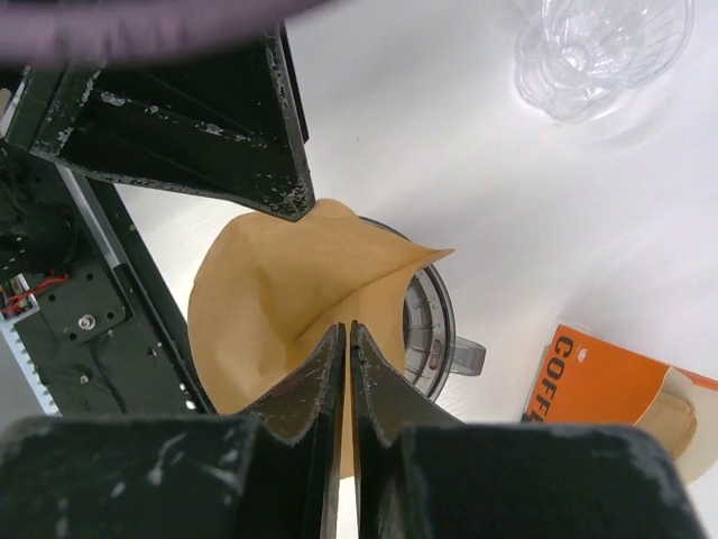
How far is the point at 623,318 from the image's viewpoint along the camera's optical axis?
39.5cm

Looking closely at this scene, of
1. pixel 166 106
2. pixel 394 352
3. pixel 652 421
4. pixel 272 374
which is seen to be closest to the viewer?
pixel 166 106

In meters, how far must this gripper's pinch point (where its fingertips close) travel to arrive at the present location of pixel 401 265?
0.036

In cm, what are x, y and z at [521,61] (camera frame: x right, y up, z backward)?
(14.6, 19.1, -39.3)

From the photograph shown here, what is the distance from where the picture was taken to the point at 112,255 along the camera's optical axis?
0.405 meters

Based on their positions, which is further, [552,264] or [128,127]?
[552,264]

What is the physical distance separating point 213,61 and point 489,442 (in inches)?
4.33

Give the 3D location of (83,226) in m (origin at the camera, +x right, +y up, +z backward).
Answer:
(-0.253, 0.043, -0.400)

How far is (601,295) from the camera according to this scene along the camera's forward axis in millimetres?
395

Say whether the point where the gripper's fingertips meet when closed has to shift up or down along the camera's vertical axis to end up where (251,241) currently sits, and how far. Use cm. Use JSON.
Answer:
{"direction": "up", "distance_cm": 3.2}

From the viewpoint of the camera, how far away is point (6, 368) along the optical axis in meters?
0.407

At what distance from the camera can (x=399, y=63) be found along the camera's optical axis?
39.6 cm

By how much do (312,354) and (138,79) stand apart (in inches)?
3.15

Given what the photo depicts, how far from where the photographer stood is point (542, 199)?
1.295ft

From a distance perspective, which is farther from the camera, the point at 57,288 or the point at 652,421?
the point at 57,288

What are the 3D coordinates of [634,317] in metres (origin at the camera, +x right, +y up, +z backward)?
(0.250, -0.040, -0.394)

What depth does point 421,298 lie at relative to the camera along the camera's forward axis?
0.652 feet

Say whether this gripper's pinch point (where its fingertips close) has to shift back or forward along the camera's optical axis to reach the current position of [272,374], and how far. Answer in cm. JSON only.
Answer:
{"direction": "forward", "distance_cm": 3.5}

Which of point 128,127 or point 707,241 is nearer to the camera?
point 128,127

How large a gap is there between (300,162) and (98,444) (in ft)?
0.384

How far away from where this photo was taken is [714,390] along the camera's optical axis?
257mm

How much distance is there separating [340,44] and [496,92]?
0.485 ft

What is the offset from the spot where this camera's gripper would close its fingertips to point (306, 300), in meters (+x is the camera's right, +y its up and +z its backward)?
(-0.018, 0.009, -0.033)

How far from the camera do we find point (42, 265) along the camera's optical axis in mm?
371

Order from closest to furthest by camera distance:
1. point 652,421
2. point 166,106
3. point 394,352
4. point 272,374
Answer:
point 166,106, point 394,352, point 272,374, point 652,421

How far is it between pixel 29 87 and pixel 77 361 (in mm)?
383

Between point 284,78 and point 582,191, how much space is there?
35.8cm
